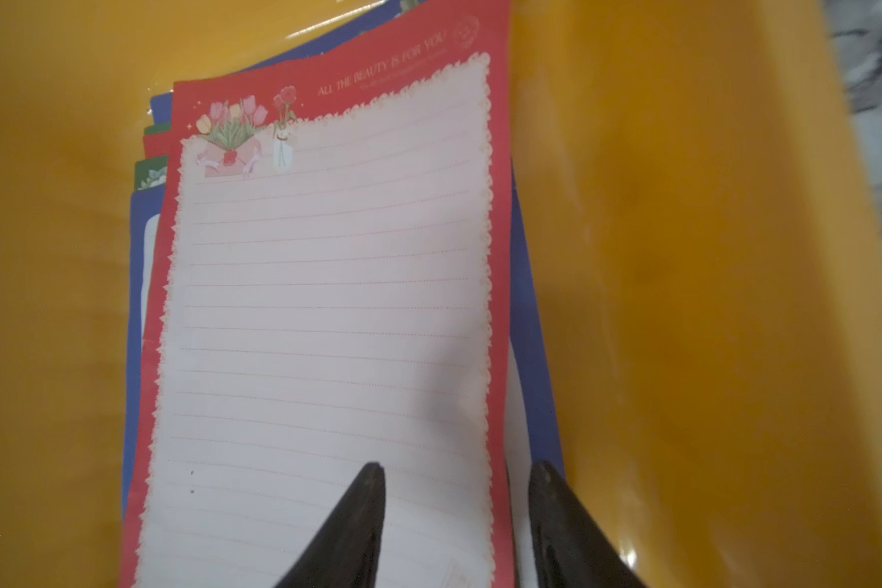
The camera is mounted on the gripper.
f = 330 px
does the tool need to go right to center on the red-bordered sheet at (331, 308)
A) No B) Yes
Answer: A)
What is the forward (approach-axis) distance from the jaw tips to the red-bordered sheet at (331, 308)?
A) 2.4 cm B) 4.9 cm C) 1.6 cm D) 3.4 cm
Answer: B)
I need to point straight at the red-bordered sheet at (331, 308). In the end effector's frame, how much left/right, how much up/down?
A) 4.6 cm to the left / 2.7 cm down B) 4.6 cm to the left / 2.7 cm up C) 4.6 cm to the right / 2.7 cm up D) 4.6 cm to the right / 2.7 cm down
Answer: B)
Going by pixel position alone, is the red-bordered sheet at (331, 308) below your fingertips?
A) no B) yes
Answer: A)
